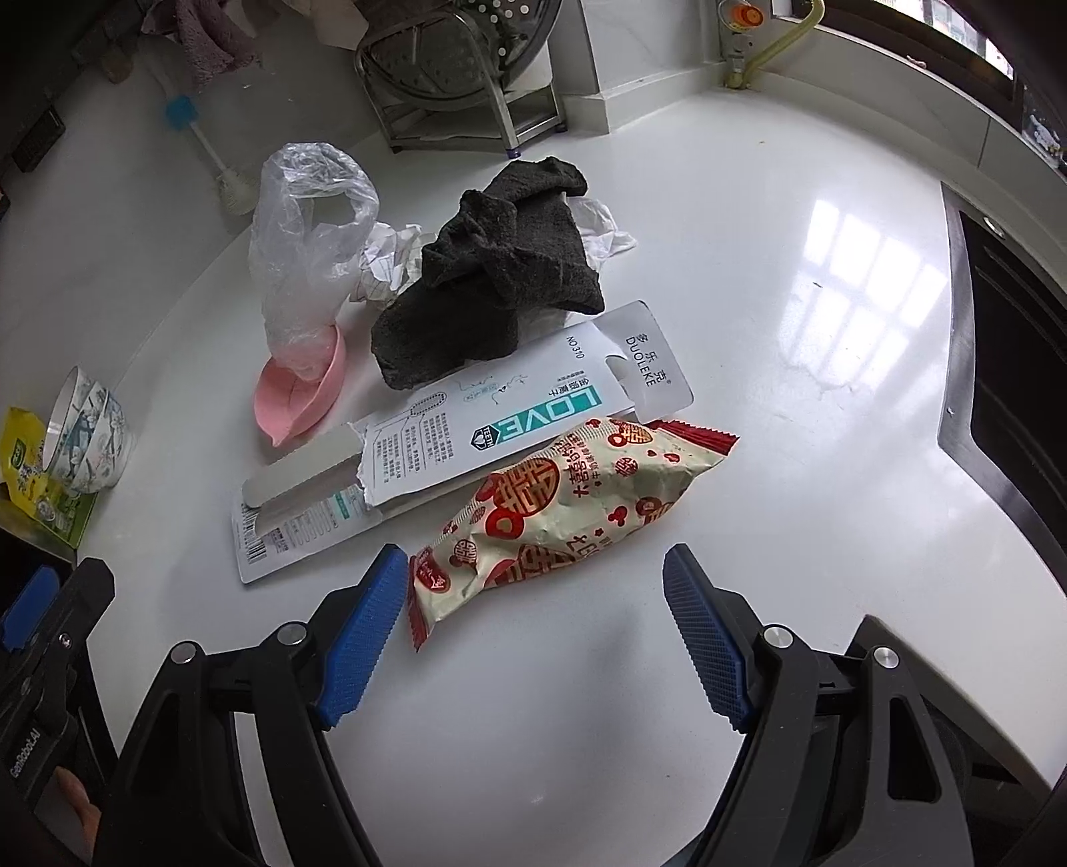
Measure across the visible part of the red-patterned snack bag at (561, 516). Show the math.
Physical size ≈ 3.8 cm
Edge pixels: (529, 457), (584, 557)
Apparent size = √((584 − 529)² + (557 − 457)²) = 114 px
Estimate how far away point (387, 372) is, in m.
0.16
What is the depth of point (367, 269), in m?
0.18
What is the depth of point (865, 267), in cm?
17.5
